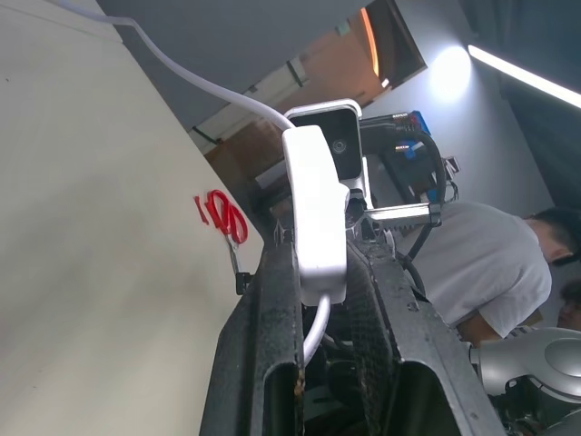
Say which is more distant from the camera: the spot at pixel (479, 239) or the spot at pixel (288, 275). Reply in plain English. Of the spot at pixel (479, 239) and the spot at pixel (288, 275), the one farther from the camera is the spot at pixel (479, 239).
How much more depth does the spot at pixel (105, 283) have than the spot at pixel (272, 300)? Reply in plain English. Relative to the camera, the spot at pixel (105, 283) is deeper than the spot at pixel (272, 300) by 0.186 m.
Would the spot at pixel (192, 163) be farther from the viewpoint than the spot at pixel (39, 336)? yes
What's the camera's distance to the spot at pixel (36, 258)? Reply in plain English. Relative to the camera, the spot at pixel (36, 258) sits at a depth of 0.218 m.
Next, the distance between the spot at pixel (479, 239) and the spot at pixel (272, 300). Reply in plain English. The spot at pixel (272, 300) lies at a distance from the spot at pixel (479, 239) of about 1.090 m.
